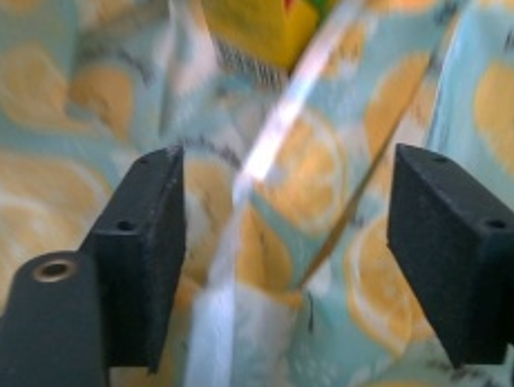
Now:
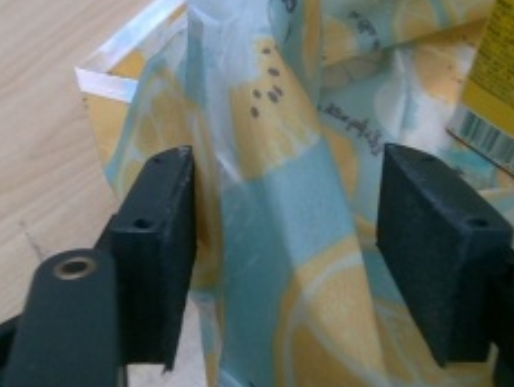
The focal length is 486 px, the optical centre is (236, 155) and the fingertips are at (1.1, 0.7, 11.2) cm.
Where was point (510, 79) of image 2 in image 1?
[220, 2]
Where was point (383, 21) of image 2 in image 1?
out of view
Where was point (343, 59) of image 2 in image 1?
[123, 10]
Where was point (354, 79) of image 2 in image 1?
[142, 27]
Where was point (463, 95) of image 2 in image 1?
[206, 24]
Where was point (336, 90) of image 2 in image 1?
[126, 38]
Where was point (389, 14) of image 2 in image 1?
out of view
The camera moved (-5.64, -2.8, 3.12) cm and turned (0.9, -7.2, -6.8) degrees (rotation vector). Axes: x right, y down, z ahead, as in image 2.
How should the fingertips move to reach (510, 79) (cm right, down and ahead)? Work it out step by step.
In image 1: (220, 2)
Lens distortion: small
Corrected for the turn = (220, 2) rotated by (-0.9, 7.2, 6.8) degrees = (299, 12)
Disparity in x = 299 - 510 = -211 px
Pixels from centre = 299 - 236 = 63 px
Depth = (focal length * move right - pixels from centre * move ahead) / disparity = (486 * (-5.64) - 63 * 3.12) / (-211) = (-2741.04 - 196.56) / (-211) = -2937.6 / (-211) = 13.9 cm
Right of the camera = (x - centre x) * depth / focal length = (510 - 236) * 13.9 / 486 = 7.8 cm
Down from the camera = (y - centre y) * depth / focal length = (79 - 155) * 13.9 / 486 = -2.2 cm
Offset = (right, down, depth) - fingertips = (7.8, -2.2, 13.9) - (1.1, 0.7, 11.2) = (6.7, -2.9, 2.7) cm
Between the fingers? no
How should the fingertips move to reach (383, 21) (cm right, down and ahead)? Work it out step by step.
In image 1: out of view, so can't triangulate
Estimated depth ≈ 18.6 cm
Right of the camera = (x - centre x) * depth / focal length = (383 - 236) * 18.6 / 486 = 5.6 cm
Down from the camera = (y - centre y) * depth / focal length = (21 - 155) * 18.6 / 486 = -5.1 cm
Offset = (right, down, depth) - fingertips = (5.6, -5.1, 18.6) - (1.1, 0.7, 11.2) = (4.5, -5.8, 7.4) cm
Between the fingers? no
